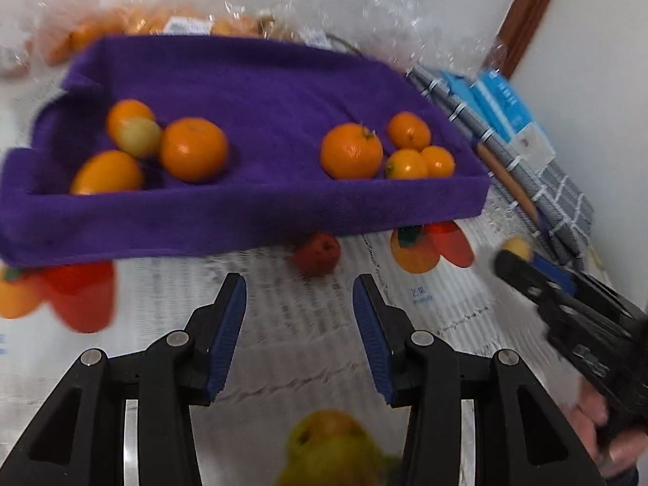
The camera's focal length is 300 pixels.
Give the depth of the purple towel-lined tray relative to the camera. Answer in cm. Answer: 13.6 cm
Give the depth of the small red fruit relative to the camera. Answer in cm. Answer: 14.9 cm
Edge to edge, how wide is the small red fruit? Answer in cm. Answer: 2.7 cm
